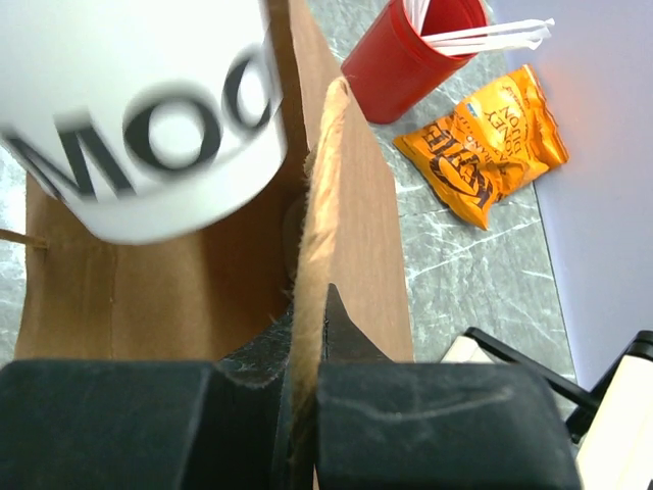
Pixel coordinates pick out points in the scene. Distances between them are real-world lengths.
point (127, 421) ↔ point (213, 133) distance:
6.6 cm
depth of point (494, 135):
57.2 cm
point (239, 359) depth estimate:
7.9 cm
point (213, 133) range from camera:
8.5 cm
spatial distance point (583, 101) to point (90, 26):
64.6 cm
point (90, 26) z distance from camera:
6.4 cm
